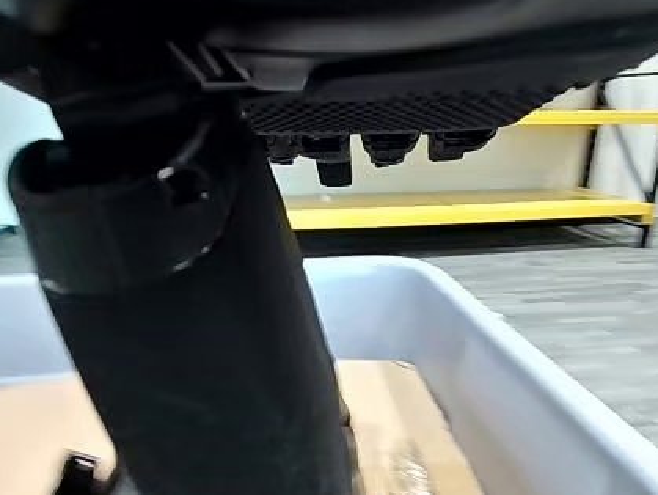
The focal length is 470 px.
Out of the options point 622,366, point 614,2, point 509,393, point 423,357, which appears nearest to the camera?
point 614,2

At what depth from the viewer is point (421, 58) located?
0.055 meters

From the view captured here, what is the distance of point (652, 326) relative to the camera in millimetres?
1244

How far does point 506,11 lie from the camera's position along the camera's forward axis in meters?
0.049

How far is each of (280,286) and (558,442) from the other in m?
0.178

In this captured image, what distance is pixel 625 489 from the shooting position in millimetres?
153

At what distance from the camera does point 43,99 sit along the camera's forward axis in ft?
0.178

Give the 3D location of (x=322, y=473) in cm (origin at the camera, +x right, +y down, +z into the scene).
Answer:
(-0.1, 3.4, 7.0)

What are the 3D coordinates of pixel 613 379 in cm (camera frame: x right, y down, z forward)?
(61.5, 28.6, 100.4)

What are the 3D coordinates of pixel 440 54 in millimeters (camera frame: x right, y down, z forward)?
(13, -22, 54)

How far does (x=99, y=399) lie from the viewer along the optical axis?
61mm

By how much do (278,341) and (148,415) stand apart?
19mm

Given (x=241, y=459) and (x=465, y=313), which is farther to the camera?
(x=465, y=313)

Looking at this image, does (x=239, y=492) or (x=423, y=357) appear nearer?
(x=239, y=492)

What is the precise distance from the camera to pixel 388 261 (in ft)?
1.188

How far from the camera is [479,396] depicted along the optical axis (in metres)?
0.254

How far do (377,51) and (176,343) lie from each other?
0.041m

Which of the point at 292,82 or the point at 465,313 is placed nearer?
the point at 292,82

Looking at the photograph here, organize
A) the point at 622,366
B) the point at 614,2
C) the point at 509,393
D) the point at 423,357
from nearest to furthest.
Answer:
the point at 614,2, the point at 509,393, the point at 423,357, the point at 622,366

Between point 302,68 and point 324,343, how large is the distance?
1.55 inches

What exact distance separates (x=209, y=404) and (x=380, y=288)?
0.304 meters

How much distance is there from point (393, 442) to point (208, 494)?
0.748 feet

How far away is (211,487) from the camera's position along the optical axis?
6.5 cm
